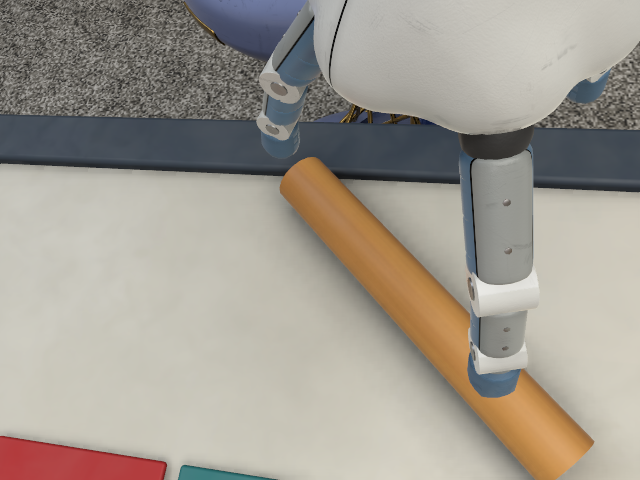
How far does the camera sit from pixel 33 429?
40.0 centimetres

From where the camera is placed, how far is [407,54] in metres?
0.124

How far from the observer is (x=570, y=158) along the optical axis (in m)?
0.413

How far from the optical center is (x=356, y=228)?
38.3 cm

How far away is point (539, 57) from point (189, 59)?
5.682ft

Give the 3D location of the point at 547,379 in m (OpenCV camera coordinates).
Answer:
(0.146, 0.090, 0.360)

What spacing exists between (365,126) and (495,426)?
0.246 metres

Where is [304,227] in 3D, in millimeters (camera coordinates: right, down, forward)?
(-12, -10, 435)

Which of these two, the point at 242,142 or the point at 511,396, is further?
the point at 242,142

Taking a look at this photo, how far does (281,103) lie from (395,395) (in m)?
0.224

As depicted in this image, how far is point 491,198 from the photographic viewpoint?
0.148 meters

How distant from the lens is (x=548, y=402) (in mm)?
322

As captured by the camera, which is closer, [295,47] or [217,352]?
[295,47]

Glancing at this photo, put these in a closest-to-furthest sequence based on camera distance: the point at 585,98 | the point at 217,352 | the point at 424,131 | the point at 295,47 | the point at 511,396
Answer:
the point at 295,47, the point at 585,98, the point at 511,396, the point at 217,352, the point at 424,131

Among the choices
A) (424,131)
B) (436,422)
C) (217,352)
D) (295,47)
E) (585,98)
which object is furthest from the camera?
(424,131)

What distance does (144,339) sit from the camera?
0.416 m

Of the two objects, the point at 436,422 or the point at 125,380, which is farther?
the point at 125,380

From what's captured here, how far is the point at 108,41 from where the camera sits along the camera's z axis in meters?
1.805

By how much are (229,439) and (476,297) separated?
262 mm

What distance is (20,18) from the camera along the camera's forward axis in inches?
75.68

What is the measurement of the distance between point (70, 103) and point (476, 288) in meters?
1.799

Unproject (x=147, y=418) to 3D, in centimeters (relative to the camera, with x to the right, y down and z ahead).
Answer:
(-12.0, 12.4, 39.0)

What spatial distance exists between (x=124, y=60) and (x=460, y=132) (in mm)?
1821
